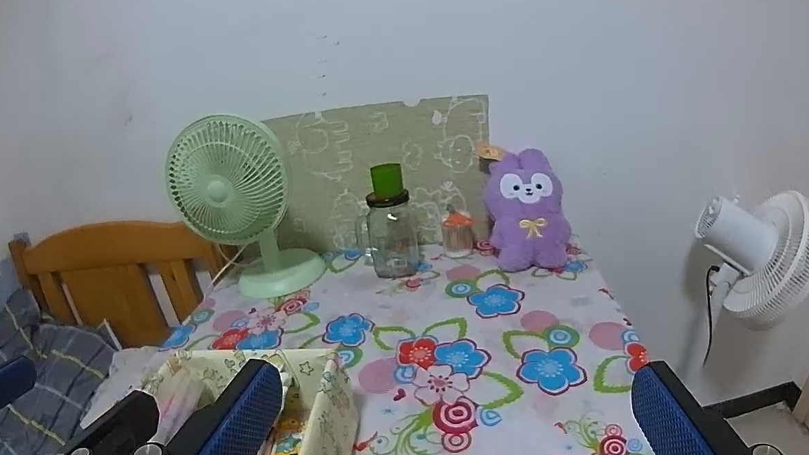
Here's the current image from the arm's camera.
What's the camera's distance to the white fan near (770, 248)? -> 64.2 centimetres.
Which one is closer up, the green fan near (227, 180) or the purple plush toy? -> The green fan.
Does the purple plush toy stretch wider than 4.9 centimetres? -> Yes.
